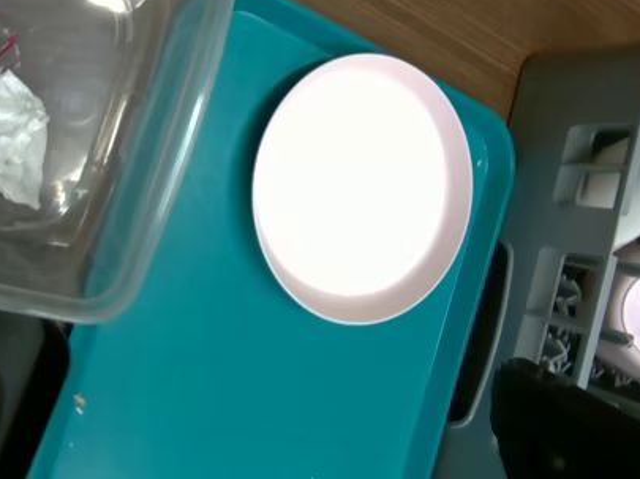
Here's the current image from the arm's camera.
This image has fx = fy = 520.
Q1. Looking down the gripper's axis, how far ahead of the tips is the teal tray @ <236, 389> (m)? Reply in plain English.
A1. In the gripper's forward direction, the gap from the tips to the teal tray @ <236, 389> measures 0.184 meters.

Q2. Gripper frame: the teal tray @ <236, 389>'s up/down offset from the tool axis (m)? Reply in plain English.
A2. The gripper's vertical error to the teal tray @ <236, 389>, expressed in its own frame, is 0.199 meters down.

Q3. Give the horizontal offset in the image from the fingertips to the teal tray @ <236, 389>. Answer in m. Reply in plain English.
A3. The side-to-side move that centers the gripper on the teal tray @ <236, 389> is 0.010 meters left.

